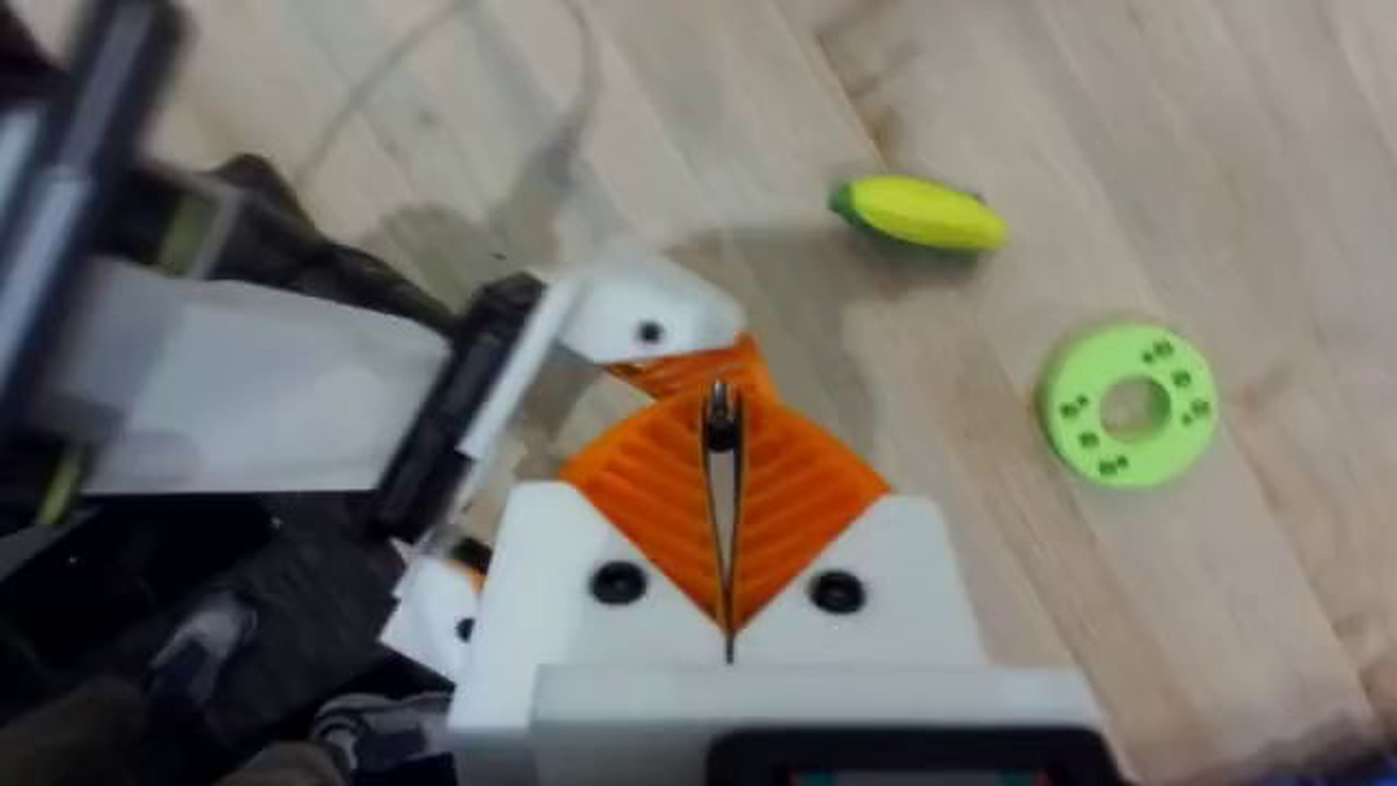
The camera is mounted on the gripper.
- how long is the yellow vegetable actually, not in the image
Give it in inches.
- close to 3.6 inches
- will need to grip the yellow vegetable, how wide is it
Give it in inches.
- Looks like 1.4 inches.
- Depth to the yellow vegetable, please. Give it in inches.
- Close to 16.0 inches.
